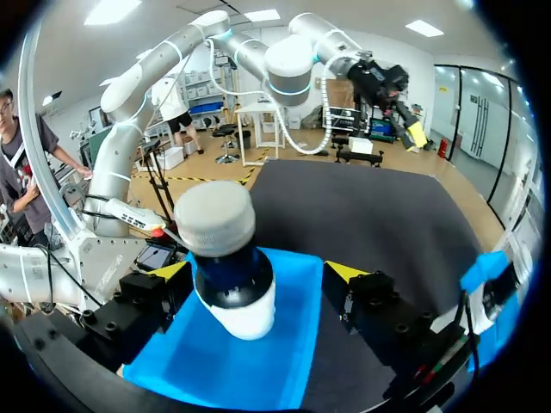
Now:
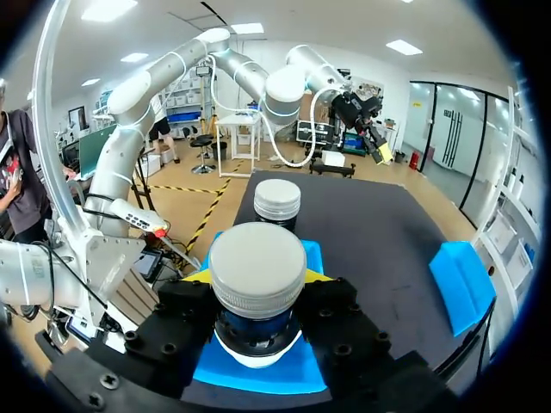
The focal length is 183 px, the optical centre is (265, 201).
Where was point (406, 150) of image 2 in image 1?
[435, 137]
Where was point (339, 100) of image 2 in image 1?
[356, 70]
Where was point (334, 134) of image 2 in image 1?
[360, 120]
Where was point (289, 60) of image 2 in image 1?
[292, 30]
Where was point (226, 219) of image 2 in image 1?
hidden
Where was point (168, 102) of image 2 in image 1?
[189, 94]
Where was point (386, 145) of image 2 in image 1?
[417, 124]
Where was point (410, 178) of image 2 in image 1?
[439, 168]
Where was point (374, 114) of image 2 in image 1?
[400, 88]
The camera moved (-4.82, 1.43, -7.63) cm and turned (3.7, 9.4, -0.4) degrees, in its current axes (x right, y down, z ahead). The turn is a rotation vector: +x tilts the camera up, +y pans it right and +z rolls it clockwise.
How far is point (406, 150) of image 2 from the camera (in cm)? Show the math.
Same point in image 1: (435, 137)
Lens distortion: too large to triangulate
Depth by eye ≈ 365.8 cm
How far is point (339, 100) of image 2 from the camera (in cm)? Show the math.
Same point in image 1: (356, 70)
Lens distortion: too large to triangulate
Depth by eye ≈ 35.8 cm
